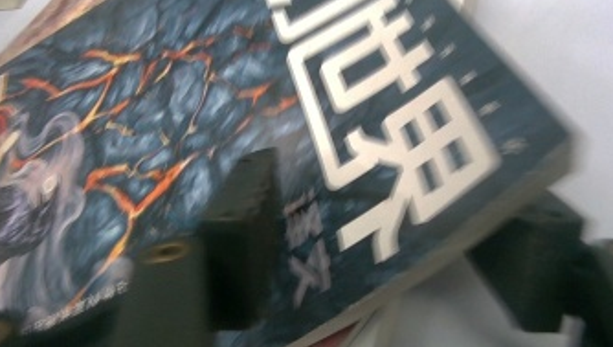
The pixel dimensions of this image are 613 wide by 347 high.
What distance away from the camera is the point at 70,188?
14.3 cm

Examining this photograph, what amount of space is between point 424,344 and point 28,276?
12.1cm

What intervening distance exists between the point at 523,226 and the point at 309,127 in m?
0.054

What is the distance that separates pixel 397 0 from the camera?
10.1cm

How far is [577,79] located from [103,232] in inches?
6.07

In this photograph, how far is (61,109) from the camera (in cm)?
17.2

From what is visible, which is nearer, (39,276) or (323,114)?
(323,114)

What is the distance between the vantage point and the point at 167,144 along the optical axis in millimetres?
128

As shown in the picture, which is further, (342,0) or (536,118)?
(342,0)

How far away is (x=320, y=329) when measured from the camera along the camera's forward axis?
100 millimetres

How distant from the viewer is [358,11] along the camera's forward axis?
0.353 ft

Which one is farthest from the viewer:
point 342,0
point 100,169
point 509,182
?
point 100,169

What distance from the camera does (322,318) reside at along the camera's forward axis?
0.099 metres

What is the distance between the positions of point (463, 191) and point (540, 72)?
0.081 metres

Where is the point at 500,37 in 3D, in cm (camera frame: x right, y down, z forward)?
(7.0, -4.9, 13.7)

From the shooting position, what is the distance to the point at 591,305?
5.9 cm

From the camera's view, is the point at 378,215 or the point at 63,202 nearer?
the point at 378,215

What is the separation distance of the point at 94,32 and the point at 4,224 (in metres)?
0.091

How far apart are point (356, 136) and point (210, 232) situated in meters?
0.040

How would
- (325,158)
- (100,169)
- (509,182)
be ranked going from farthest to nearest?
(100,169), (325,158), (509,182)

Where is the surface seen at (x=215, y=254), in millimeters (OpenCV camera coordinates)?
(-16, 14, 72)

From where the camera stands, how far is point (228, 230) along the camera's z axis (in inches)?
2.76

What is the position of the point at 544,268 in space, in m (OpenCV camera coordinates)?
(0.041, 0.016, 0.066)
